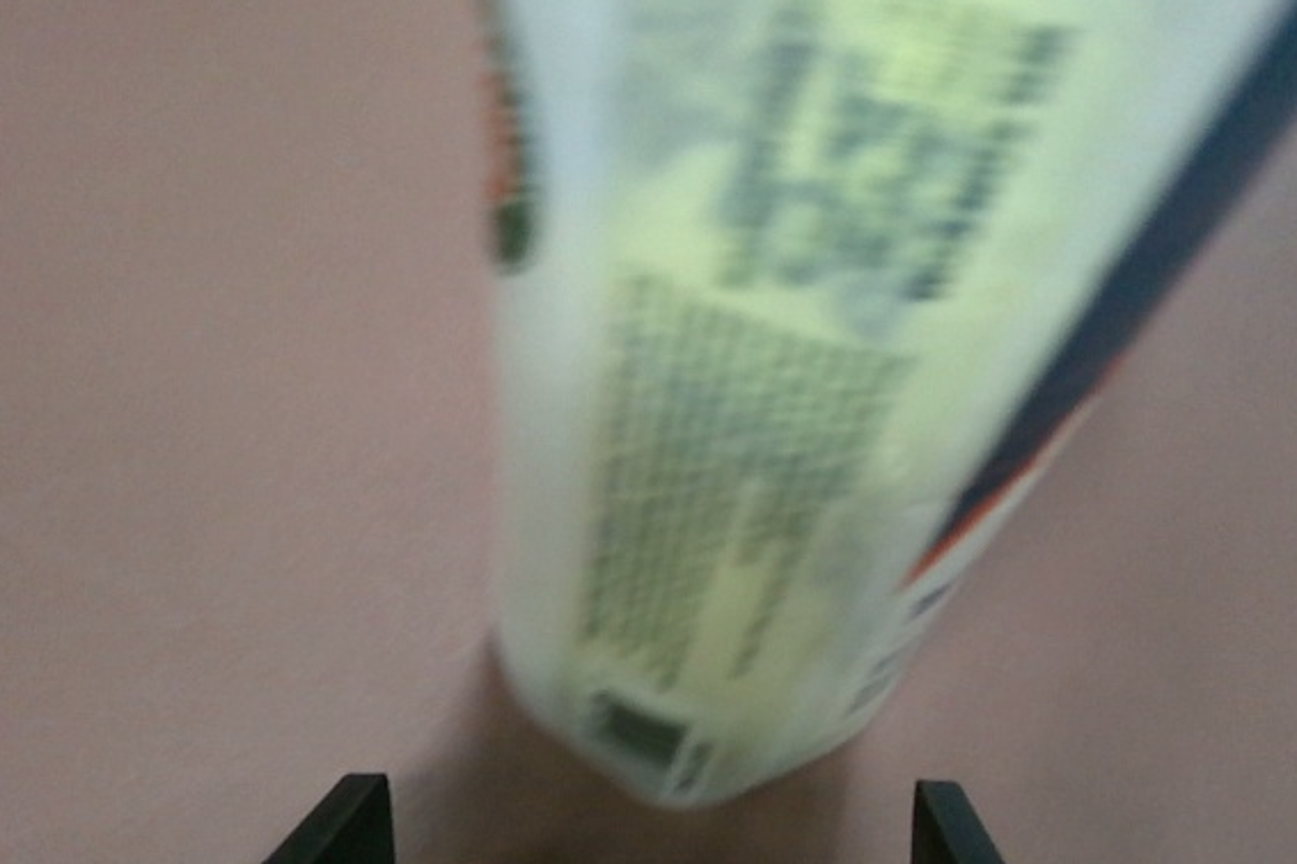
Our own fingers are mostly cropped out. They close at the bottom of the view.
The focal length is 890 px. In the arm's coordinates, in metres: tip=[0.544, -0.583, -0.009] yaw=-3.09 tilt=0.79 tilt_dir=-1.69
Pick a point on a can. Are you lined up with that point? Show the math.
Can: at (745, 443)
Spot straight below the gripper: (650, 831)
Offset right in the picture: about -0.002 m
Offset up in the picture: about 0.004 m
Picture right, in the arm's axes = (cos(yaw), sin(yaw)) = (cos(-3.09), sin(-3.09)) = (-0.999, -0.052)
Picture up, in the arm's axes = (-sin(yaw), cos(yaw)) = (0.052, -0.999)
Move = offset right * picture right + offset up * picture up = -0.002 * (-0.999, -0.052) + 0.004 * (0.052, -0.999) = (0.002, -0.004) m
Goal = tip + move = (0.544, -0.583) + (0.002, -0.004) = (0.546, -0.587) m
Length of the move = sqrt(0.002^2 + (-0.004)^2) = 0.004 m
Lined up (within 0.02 m)? 0.004 < 0.02, so yes
